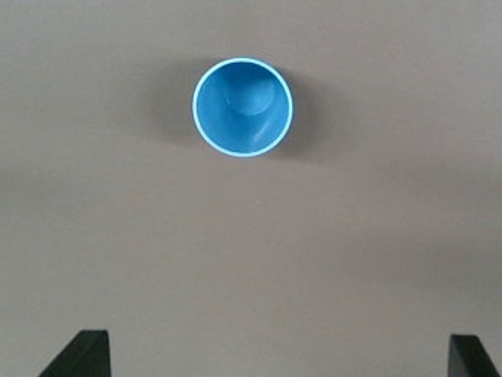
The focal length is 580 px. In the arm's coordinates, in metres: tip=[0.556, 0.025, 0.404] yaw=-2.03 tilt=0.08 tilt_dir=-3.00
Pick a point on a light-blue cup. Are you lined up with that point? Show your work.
Light-blue cup: at (240, 97)
Spot straight below the gripper: (287, 137)
Gap right in the picture ≈ -0.045 m
Gap up in the picture ≈ 0.023 m
Picture right, in the arm's axes = (cos(yaw), sin(yaw)) = (cos(-2.03), sin(-2.03)) = (-0.443, -0.896)
Picture up, in the arm's axes = (-sin(yaw), cos(yaw)) = (0.896, -0.443)
Move = gap right × picture right + gap up × picture up = -0.045 × (-0.443, -0.896) + 0.023 × (0.896, -0.443) = (0.041, 0.030) m
Target = tip + move = (0.556, 0.025) + (0.041, 0.030) = (0.597, 0.055) m
Length of the move = √(0.041² + 0.030²) = 0.051 m
Lined up (within 0.02 m)? 0.051 ≥ 0.02, so no
